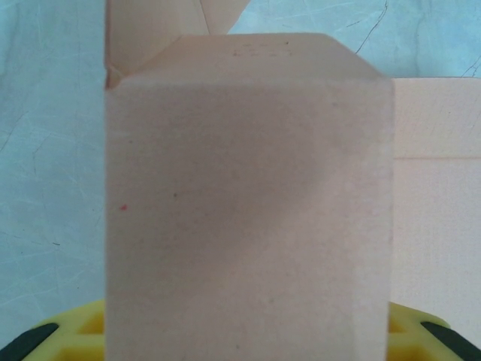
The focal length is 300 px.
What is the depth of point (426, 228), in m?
0.14
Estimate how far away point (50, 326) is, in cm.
6.1
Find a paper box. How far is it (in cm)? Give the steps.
Position in the image: (249, 142)
Endpoints: (107, 180), (391, 180)
Apparent size = 391 - 107 = 284 px
Real size ≈ 3.7 cm
Depth = focal length × real size / apparent size = 300 × 3.7 / 284 = 3.9 cm
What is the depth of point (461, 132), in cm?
13.9
